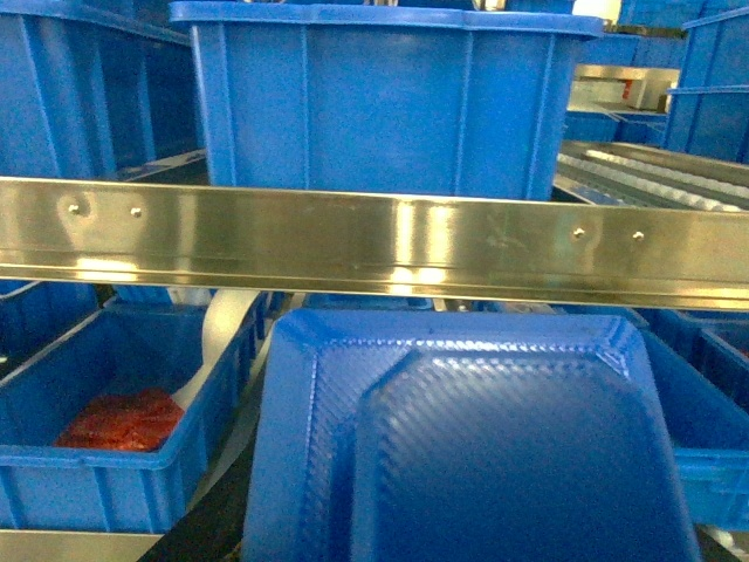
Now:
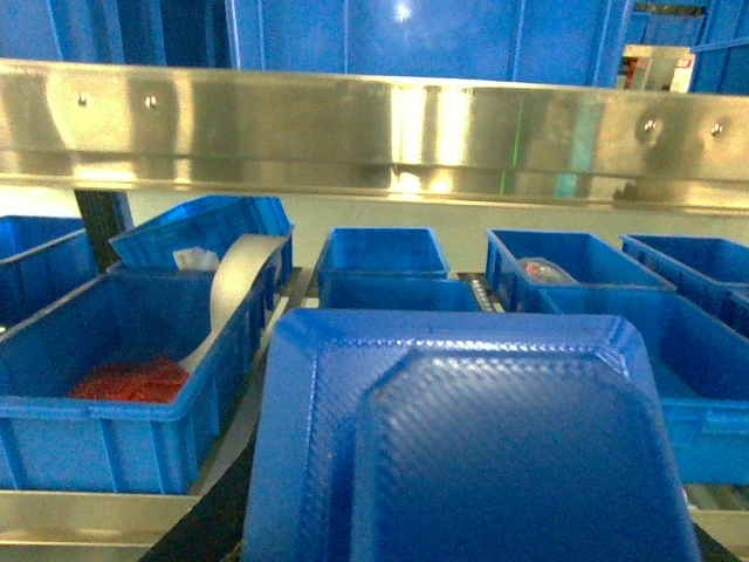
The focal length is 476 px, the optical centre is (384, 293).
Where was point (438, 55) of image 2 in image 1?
[388, 175]
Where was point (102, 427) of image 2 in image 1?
[96, 475]
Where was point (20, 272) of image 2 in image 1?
[21, 304]
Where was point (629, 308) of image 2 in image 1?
hidden
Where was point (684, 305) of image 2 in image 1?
[654, 343]
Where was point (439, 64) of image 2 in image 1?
[389, 183]
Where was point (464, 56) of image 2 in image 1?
[411, 176]
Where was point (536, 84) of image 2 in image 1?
[474, 202]
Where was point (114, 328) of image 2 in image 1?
[110, 361]
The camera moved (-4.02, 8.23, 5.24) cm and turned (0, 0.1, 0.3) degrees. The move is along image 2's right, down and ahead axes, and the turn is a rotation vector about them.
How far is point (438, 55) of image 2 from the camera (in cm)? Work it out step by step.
Match in image 1: (388, 175)
Lens distortion: small
Without the rotation = (388, 175) rotated by (0, -0.1, -0.3) degrees = (387, 175)
Parallax in y = 175 - 55 = 120 px
Pixels from centre = 175 - 293 = -118 px
Depth = (focal length * move down - pixels from centre * move ahead) / parallax = (476 * 8.23 - (-118) * 5.24) / 120 = (3917.48 - (-618.32)) / 120 = 4535.8 / 120 = 37.8 cm
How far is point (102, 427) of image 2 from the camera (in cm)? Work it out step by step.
Match in image 1: (96, 475)
Lens distortion: small
Without the rotation = (96, 475) rotated by (0, -0.1, -0.3) degrees = (96, 477)
Parallax in y = 477 - 427 = 50 px
Pixels from centre = 477 - 293 = 184 px
Depth = (focal length * move down - pixels from centre * move ahead) / parallax = (476 * 8.23 - 184 * 5.24) / 50 = (3917.48 - 964.16) / 50 = 2953.32 / 50 = 59.1 cm
